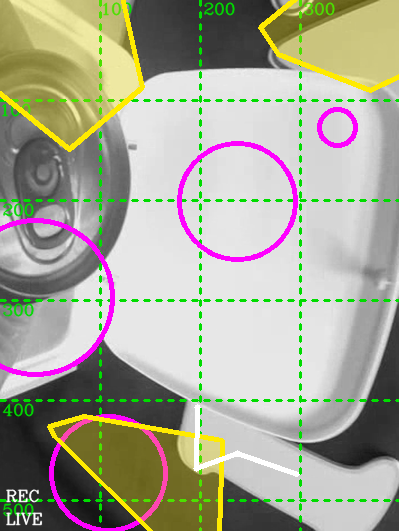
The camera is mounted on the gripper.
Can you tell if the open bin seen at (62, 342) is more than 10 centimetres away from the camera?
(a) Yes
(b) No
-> a
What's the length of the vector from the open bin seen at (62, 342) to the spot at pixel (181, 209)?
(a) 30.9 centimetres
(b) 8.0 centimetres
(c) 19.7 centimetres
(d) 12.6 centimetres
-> d
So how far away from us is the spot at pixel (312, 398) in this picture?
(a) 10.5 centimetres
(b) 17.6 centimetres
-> b
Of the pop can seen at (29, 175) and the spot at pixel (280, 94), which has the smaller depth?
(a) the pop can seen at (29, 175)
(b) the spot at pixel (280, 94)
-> a
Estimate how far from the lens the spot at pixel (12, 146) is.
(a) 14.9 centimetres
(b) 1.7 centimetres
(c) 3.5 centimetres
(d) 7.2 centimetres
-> d
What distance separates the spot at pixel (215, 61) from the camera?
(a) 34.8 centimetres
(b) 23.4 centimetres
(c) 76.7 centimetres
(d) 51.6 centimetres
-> a
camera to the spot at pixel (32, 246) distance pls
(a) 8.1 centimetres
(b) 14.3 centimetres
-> a
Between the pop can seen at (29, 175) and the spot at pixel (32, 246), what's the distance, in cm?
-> 1.8 centimetres
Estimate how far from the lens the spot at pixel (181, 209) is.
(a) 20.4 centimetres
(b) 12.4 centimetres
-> a
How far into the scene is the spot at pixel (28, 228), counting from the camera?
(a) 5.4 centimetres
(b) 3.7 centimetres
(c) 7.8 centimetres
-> c
